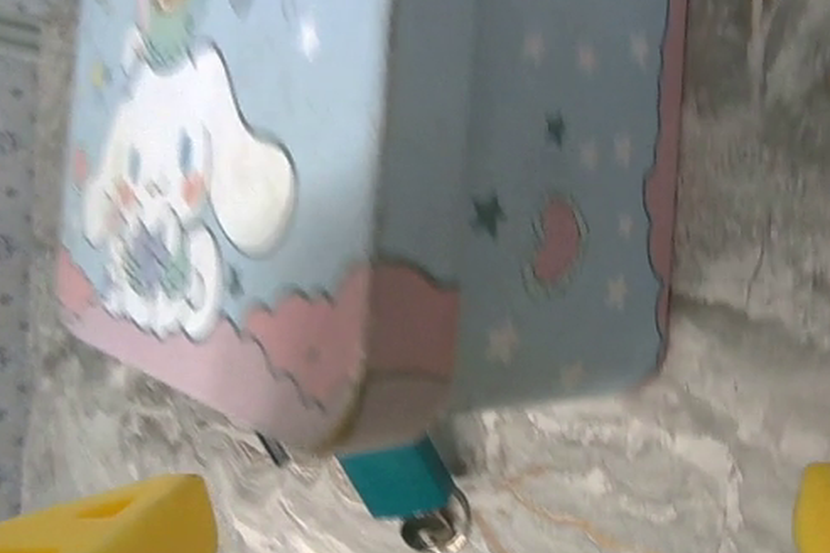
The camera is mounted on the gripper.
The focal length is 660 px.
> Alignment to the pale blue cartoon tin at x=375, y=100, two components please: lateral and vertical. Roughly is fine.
Centering the claw on the pale blue cartoon tin means moving it 2 cm left and 5 cm up.
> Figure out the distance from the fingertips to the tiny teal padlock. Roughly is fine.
The tiny teal padlock lies roughly 8 cm from the fingertips.
